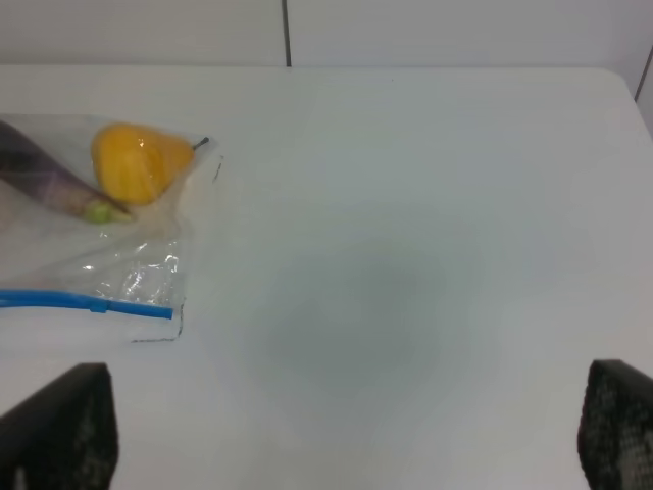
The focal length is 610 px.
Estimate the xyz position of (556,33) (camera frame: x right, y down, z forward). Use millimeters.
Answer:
(251, -233, 670)

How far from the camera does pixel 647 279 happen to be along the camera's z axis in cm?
47.6

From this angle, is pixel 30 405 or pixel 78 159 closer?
pixel 30 405

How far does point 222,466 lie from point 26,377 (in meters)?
0.165

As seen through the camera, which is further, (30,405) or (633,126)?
(633,126)

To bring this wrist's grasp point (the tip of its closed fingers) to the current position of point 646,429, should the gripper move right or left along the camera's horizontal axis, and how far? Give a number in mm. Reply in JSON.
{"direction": "right", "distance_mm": 46}

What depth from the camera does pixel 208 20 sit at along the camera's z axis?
0.703 metres

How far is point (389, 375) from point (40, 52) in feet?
1.981

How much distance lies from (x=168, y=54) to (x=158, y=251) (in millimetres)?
322

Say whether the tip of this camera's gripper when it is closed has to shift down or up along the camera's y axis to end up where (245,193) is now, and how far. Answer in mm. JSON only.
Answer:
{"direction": "up", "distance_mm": 82}

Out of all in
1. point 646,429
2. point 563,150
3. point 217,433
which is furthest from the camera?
point 563,150

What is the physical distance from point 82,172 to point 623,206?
0.499 meters

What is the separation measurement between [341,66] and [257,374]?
0.419 m

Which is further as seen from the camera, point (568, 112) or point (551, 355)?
point (568, 112)

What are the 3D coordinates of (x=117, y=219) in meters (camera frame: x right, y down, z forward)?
(-0.183, -0.026, 0.549)

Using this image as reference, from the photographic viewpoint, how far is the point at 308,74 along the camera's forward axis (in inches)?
27.73

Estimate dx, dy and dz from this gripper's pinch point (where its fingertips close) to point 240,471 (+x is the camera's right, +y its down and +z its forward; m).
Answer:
(-0.057, 0.109, 0.268)

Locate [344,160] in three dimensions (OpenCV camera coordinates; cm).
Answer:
(1.9, -8.5, 59.4)

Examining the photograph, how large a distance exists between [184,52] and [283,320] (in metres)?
0.415

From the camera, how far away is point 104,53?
74.8 cm

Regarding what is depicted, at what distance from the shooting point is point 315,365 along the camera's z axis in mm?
437

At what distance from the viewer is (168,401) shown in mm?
424

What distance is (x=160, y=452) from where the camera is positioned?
0.400 m

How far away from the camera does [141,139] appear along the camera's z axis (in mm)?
542

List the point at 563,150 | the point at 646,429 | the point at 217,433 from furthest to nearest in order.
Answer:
1. the point at 563,150
2. the point at 217,433
3. the point at 646,429

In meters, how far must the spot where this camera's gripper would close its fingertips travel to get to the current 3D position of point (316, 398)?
0.308

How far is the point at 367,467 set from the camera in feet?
1.263
